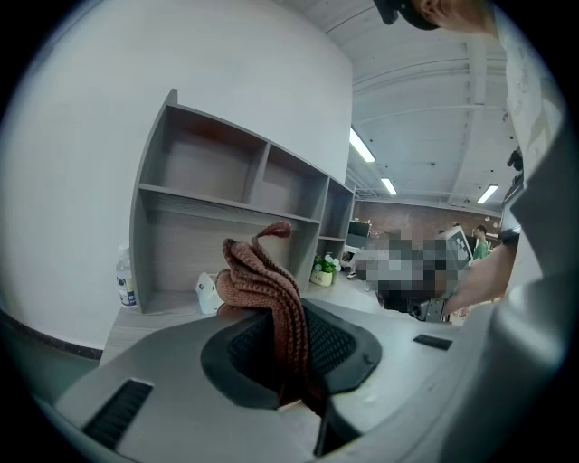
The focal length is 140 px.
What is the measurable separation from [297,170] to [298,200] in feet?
0.48

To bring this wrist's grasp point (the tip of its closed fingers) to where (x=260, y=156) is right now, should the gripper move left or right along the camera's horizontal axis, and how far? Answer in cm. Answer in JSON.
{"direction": "left", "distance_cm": 10.4}

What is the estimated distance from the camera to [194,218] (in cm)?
40.6

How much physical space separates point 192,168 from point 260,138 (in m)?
0.24

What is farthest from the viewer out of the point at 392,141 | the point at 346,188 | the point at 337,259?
the point at 392,141

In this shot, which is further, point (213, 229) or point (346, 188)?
point (346, 188)

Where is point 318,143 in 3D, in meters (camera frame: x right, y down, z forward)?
(0.167, -0.499, 0.688)

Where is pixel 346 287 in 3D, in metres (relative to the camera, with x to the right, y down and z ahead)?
(0.359, 0.351, 0.781)

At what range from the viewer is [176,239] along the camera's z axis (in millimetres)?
380

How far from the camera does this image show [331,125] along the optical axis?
73.2 centimetres

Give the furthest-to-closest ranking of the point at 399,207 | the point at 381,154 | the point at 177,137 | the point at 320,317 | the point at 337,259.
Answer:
the point at 399,207, the point at 381,154, the point at 337,259, the point at 177,137, the point at 320,317

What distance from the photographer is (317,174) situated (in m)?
0.59

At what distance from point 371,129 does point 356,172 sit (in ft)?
5.74

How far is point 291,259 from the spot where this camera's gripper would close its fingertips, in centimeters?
60.2

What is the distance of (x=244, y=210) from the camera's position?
498mm

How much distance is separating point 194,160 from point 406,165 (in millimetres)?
4097

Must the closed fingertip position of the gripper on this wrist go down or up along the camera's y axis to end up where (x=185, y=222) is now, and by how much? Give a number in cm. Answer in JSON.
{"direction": "up", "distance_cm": 8.3}

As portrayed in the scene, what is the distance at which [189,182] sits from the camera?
1.234 feet

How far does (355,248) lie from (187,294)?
2.96 m

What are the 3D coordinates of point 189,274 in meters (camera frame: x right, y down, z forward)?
(-0.361, 0.158, 0.418)

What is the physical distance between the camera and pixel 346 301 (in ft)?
1.98

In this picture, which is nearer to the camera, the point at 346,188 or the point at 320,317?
the point at 320,317

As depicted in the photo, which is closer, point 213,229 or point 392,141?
point 213,229

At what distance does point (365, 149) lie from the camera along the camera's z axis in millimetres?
1926

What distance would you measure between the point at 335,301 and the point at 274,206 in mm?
527

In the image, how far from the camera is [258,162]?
411mm

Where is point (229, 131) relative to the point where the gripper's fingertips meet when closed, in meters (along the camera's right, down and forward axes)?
(-0.188, -0.352, 0.227)
